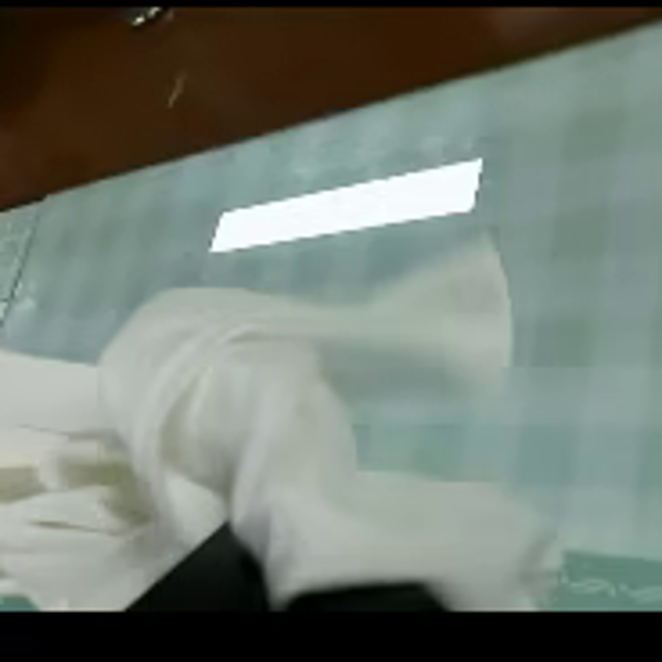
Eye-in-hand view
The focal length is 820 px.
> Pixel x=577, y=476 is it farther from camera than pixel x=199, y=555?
Yes
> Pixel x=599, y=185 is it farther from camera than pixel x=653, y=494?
Yes
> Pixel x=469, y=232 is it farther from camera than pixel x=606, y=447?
Yes
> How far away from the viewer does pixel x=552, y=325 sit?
Around 55.0 centimetres
